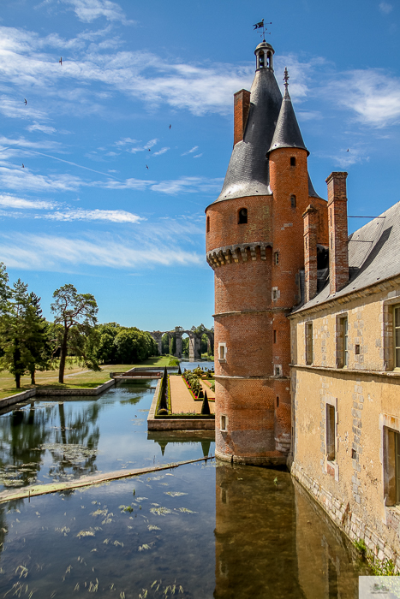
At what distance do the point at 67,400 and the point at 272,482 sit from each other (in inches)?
1211

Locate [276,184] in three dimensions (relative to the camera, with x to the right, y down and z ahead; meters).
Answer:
(3.59, -5.43, 21.06)

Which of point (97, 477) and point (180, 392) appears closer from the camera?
point (97, 477)

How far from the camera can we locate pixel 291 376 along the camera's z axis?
64.5 feet

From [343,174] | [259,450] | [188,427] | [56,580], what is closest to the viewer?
[56,580]

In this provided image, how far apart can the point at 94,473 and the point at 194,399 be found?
18.1m

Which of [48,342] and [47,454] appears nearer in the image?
[47,454]

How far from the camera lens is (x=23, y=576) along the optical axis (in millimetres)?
10891

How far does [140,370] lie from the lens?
258 feet

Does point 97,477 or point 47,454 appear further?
point 47,454

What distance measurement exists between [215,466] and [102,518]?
7165 millimetres

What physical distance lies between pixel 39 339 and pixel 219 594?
4083 cm

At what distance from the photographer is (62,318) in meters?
50.8

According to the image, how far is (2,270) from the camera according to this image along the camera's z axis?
41.9 meters

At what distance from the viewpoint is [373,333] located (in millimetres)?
11070

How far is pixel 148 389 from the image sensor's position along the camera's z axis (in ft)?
176

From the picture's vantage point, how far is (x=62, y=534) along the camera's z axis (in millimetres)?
13156

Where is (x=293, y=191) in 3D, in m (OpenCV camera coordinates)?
(4.36, -5.06, 20.89)

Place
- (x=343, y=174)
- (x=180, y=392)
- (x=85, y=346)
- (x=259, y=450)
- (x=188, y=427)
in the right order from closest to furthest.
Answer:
(x=343, y=174) → (x=259, y=450) → (x=188, y=427) → (x=180, y=392) → (x=85, y=346)

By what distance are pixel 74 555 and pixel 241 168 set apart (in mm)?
18098

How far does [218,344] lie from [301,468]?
23.2ft

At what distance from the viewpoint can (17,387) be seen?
45.7m

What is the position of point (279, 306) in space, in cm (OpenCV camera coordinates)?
(364, 33, 2045)
